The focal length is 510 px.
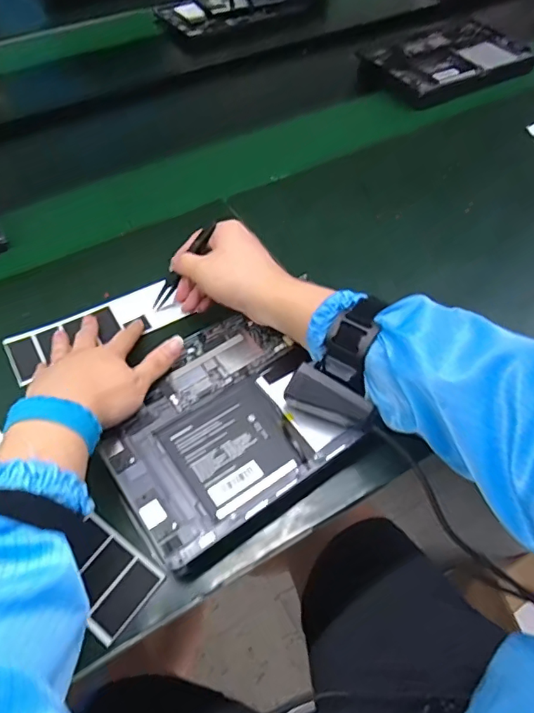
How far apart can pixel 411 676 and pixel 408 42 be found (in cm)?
90.2

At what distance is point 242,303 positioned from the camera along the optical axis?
0.442m

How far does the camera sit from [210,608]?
98.9cm

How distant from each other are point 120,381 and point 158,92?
31.58 inches

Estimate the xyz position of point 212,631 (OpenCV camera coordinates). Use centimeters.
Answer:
(-10.7, 54.2, 98.5)

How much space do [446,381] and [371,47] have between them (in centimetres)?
71.5

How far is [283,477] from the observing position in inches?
15.47

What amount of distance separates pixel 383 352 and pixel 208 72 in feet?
2.734

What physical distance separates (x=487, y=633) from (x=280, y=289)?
1.291ft

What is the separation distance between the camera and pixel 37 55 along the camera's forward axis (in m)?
1.032

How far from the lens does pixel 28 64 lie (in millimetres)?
1037

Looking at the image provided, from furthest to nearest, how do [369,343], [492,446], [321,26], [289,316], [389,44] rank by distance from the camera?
1. [321,26]
2. [389,44]
3. [289,316]
4. [369,343]
5. [492,446]

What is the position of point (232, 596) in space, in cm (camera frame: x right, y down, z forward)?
(-6.9, 48.1, 100.2)

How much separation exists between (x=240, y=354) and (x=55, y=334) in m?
0.188

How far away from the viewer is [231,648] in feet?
3.211

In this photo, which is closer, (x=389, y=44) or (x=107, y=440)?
(x=107, y=440)

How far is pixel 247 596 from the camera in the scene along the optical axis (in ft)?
3.324

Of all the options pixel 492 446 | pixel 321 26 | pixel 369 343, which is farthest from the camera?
pixel 321 26

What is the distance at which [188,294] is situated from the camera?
47.9 centimetres

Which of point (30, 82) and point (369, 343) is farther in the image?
point (30, 82)

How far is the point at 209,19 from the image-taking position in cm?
92.9

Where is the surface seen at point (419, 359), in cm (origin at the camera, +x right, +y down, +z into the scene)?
(10.6, 0.2, 35.3)
